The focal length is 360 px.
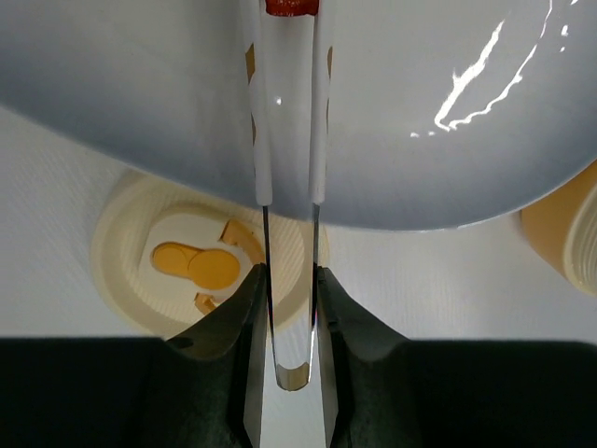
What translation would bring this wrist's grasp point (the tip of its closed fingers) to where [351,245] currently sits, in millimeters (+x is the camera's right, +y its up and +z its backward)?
(31, 9, -59)

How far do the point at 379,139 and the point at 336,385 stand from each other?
0.126m

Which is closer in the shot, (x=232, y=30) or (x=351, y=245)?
(x=232, y=30)

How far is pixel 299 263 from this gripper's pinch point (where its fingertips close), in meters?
0.042

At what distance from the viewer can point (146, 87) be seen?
13.5cm

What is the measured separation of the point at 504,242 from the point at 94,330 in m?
0.253

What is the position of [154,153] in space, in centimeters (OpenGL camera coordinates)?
(-5.3, 2.7, -13.3)

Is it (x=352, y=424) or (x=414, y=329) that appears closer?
(x=352, y=424)

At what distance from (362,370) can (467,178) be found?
0.516 ft

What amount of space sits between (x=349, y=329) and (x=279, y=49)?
113 mm

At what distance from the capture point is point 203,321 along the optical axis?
8.8 centimetres

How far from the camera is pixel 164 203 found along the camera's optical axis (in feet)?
0.528

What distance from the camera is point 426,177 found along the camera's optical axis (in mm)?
175

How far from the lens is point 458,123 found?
171 mm

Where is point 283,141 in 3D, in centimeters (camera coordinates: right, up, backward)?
(-0.7, 3.7, -15.7)

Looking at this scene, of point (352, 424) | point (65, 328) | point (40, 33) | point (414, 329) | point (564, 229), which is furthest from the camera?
point (414, 329)

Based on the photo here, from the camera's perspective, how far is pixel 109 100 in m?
0.129

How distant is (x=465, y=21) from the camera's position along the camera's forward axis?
5.89 inches

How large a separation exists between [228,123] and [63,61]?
0.194ft

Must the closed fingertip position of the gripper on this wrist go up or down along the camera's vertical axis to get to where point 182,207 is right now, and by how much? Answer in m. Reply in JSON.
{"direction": "up", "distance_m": 0.028}

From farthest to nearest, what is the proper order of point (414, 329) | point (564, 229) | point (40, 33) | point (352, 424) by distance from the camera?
point (414, 329)
point (564, 229)
point (40, 33)
point (352, 424)

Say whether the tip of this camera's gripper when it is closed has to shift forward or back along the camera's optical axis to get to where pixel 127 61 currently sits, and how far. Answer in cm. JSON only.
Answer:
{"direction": "back", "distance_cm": 1.9}

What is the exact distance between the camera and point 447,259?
0.228m

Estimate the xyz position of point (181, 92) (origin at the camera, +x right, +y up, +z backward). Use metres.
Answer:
(-0.046, 0.052, -0.140)

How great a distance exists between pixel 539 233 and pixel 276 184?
0.154 metres

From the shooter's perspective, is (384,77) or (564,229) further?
(564,229)

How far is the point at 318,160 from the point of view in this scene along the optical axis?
14.3 cm
